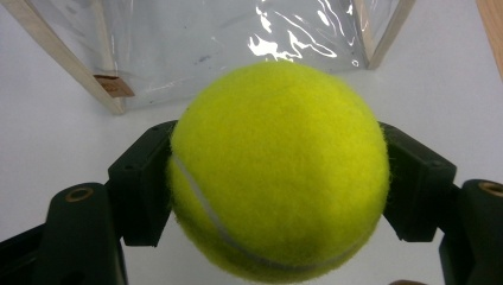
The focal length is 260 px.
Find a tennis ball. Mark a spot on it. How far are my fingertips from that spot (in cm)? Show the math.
Where the fingertips would meet: at (271, 157), depth ≈ 11.2 cm
Tennis ball: at (278, 168), depth ≈ 6.6 cm
Ahead = object depth - fingertip depth = 6.6 - 11.2 = -4.6 cm
Right of the fingertips ≈ -0.2 cm
Down from the fingertips ≈ 0.0 cm
Straight-line distance = √(ahead² + right² + down²) = √((-4.6)² + (-0.2)² + 0.0²) = 4.6 cm
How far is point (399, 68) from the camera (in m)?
0.247
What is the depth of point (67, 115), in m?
0.235
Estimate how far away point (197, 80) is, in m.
0.241
